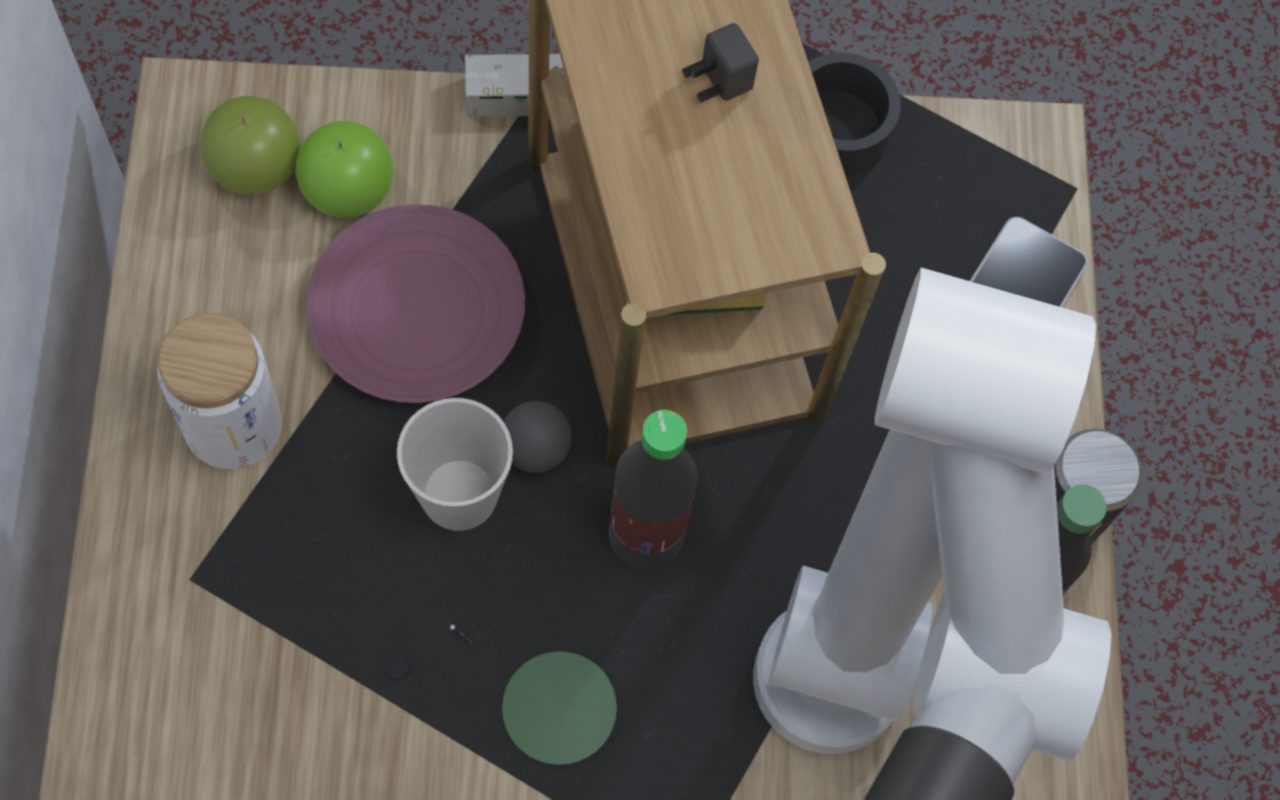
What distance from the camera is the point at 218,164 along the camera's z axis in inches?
62.68

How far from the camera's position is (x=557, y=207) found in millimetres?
1644

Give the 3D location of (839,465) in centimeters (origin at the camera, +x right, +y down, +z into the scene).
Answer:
(16.2, 5.3, 158.4)

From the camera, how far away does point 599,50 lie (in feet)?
4.546

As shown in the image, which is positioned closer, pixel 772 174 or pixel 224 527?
pixel 772 174

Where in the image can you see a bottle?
(653, 494)

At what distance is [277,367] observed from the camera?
5.218 ft

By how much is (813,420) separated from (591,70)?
37.2 centimetres

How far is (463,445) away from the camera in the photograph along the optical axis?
154.1cm

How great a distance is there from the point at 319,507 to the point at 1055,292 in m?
0.636

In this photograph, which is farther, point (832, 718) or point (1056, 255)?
point (1056, 255)

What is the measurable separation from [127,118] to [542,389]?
1.081m

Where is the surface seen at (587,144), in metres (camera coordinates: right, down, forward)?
(-0.036, -0.178, 1.357)

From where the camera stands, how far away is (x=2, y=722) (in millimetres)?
1580

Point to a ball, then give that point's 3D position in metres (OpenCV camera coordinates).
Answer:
(538,436), at (-0.079, 0.028, 1.521)

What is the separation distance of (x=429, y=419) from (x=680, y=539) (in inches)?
8.44

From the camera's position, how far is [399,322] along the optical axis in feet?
5.269

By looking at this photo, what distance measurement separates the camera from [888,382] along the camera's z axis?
1.059 m

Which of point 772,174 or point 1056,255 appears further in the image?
point 1056,255
